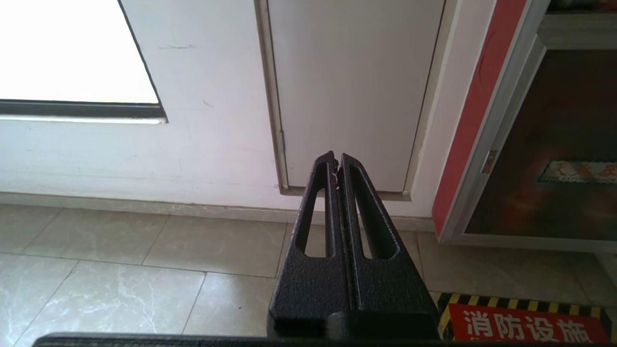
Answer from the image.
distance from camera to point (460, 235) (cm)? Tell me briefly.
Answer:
The estimated depth of point (460, 235) from the camera is 115.0 cm.
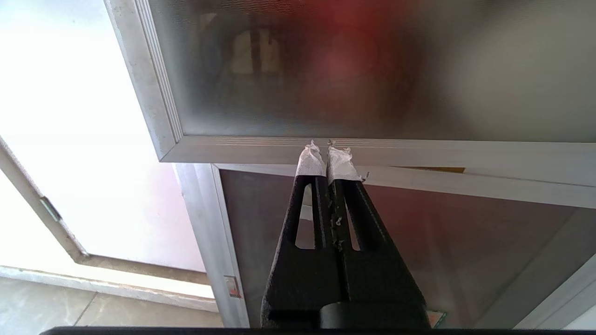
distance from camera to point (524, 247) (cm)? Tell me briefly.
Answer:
The estimated depth of point (524, 247) from the camera is 42.6 cm.
